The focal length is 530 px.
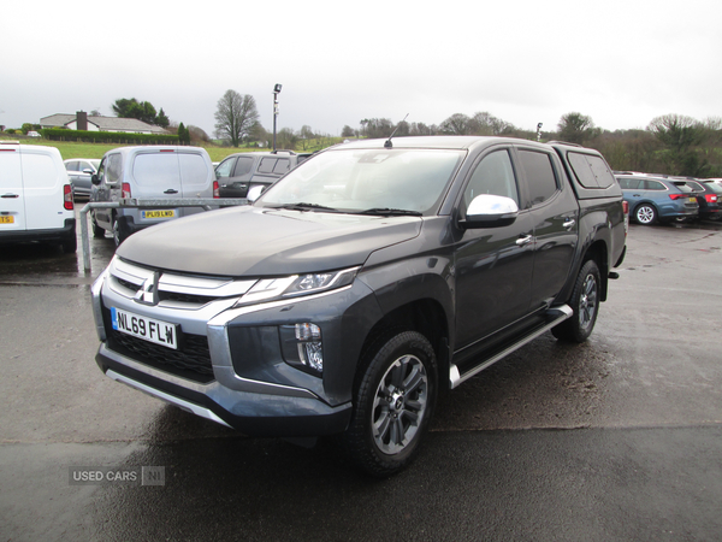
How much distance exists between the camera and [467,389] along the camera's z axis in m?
4.16

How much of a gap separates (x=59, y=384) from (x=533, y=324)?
367 cm

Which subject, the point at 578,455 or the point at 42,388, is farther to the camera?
the point at 42,388

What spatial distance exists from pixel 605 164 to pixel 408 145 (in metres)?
3.05

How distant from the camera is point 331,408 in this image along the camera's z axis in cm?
245

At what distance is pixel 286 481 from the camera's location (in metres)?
2.85

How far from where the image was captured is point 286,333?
238 cm

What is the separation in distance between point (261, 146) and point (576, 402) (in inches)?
2646

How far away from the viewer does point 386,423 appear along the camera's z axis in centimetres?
285

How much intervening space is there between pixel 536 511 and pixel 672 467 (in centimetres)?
103

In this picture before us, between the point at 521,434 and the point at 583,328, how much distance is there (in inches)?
85.6

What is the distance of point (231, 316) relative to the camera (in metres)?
2.38

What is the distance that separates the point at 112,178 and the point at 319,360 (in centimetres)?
871

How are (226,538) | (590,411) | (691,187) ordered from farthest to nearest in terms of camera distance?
(691,187)
(590,411)
(226,538)

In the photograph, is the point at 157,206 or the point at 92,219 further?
the point at 92,219

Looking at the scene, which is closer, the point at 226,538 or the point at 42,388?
the point at 226,538

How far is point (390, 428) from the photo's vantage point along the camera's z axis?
2.90m

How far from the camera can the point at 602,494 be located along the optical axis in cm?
281

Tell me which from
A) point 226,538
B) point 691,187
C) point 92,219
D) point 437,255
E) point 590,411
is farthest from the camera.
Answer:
point 691,187

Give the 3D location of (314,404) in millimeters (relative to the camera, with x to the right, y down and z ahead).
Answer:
(-210, 602, 2412)

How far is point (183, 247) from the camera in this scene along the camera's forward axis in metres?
2.75

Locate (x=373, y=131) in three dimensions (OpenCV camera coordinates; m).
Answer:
(0.14, -1.50, 5.77)

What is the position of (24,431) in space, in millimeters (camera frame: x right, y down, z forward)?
(-2068, 988, 3277)
